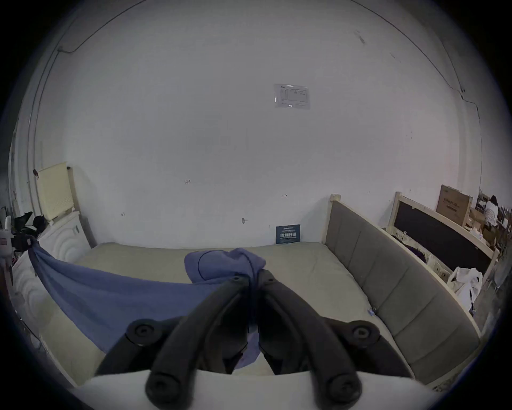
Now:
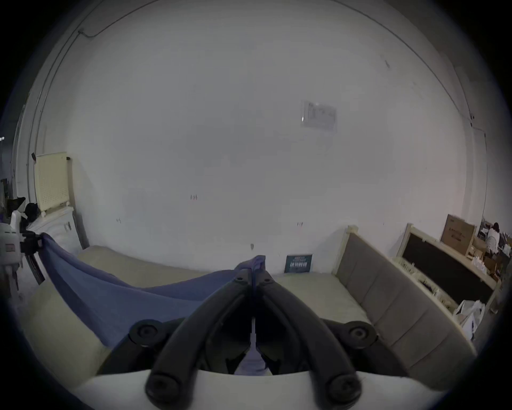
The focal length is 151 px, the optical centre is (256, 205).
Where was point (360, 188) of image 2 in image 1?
[340, 159]
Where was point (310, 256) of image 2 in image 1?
[298, 226]
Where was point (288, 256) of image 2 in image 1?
[277, 227]
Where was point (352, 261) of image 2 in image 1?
[337, 228]
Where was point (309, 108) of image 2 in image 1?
[281, 89]
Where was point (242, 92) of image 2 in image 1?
[220, 85]
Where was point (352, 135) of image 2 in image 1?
[326, 111]
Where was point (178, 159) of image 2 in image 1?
[170, 151]
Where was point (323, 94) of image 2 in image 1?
[295, 77]
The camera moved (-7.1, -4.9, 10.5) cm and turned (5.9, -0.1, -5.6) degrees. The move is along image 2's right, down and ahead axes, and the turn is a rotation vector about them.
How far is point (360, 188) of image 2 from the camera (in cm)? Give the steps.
In image 1: (340, 159)
Lens distortion: too large to triangulate
Estimated depth ≈ 80.6 cm
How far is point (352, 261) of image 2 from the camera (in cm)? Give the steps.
In image 1: (337, 228)
Lens distortion: too large to triangulate
Estimated depth ≈ 71.5 cm
